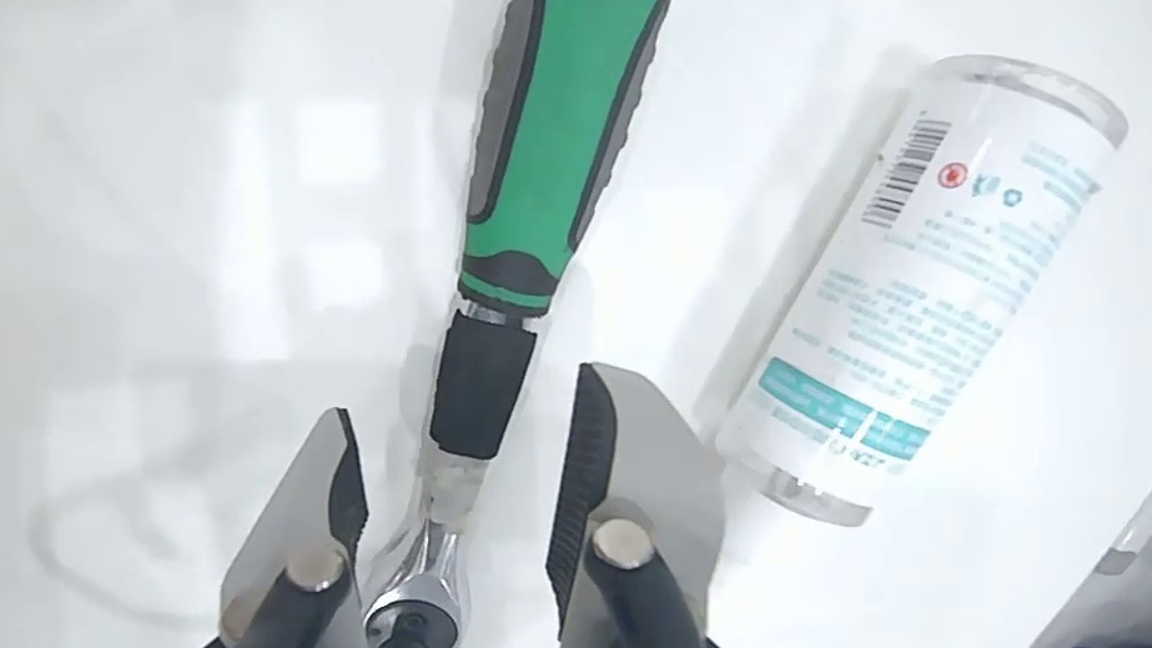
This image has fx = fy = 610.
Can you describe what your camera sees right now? A ratchet with a green, grey and black handle lies between my two gripper jaws on a glossy white surface. To the right of it is a clear bottle lying on its side, with a white printed label. Part of another grey object shows at the lower right edge.
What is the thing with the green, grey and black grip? A ratchet wrench
How far is the white printed label seen at <934, 279> from me, looking through this camera (millimeters)? 115 mm
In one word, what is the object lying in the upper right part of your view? Bottle
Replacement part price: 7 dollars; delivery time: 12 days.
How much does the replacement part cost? 7 dollars
